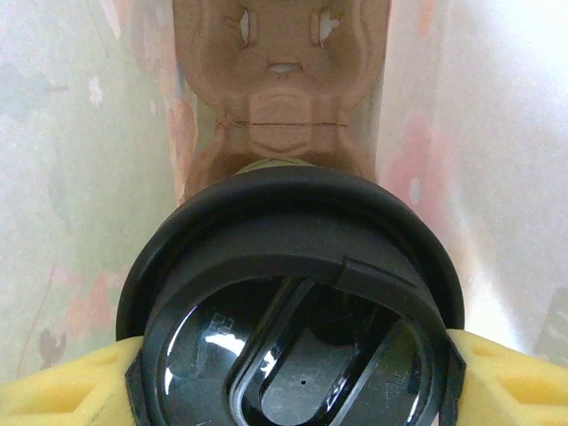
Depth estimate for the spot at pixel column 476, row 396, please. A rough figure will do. 7 centimeters
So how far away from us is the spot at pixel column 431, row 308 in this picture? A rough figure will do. 8 centimeters
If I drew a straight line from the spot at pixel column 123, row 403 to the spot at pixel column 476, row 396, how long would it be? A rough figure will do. 7 centimeters
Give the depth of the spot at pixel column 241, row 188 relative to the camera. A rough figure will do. 9 centimeters
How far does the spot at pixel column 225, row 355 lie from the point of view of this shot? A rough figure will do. 8 centimeters
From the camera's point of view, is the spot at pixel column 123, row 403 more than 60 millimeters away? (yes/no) Yes
